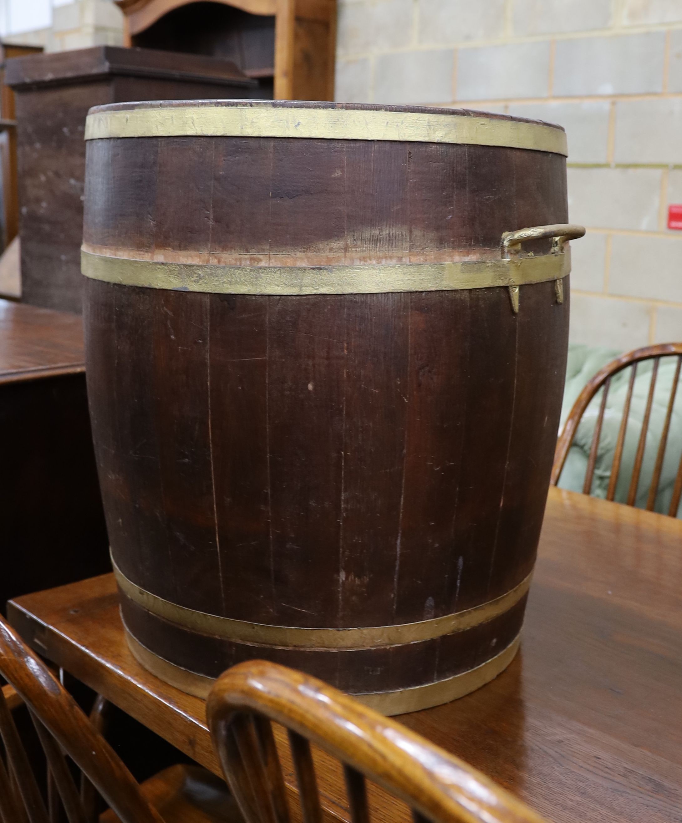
[request] Estimate the camera's range to the brass hoop around barrel seen at 324,275.
[reply] about 1.24 meters
[request] Give me the direct distance from the brass hoop around barrel seen at 324,275 to the dark stained wood barrel seen at 325,384.
[reply] about 0.10 meters
[request] Please report the distance between the lens and the dark stained wood barrel seen at 325,384.
[reply] about 1.26 meters
[request] What depth does the camera see the spot at pixel 181,363 at?
[reply] about 1.29 meters
[request] How much is the distance from the spot at pixel 143,596 to the spot at pixel 181,363?
[reply] about 0.27 meters
[request] Can you tell how far the spot at pixel 321,405 is from the camera?
[reply] about 1.26 meters
